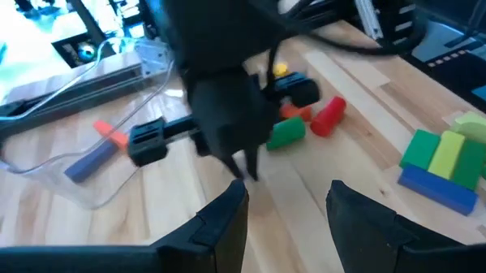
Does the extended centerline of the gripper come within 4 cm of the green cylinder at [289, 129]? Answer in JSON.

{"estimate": false}

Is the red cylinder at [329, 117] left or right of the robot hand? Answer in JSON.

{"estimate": "right"}

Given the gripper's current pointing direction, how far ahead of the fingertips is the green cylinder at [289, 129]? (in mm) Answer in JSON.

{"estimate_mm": 255}

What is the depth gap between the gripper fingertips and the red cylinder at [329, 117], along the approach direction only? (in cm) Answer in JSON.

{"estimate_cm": 26.5}

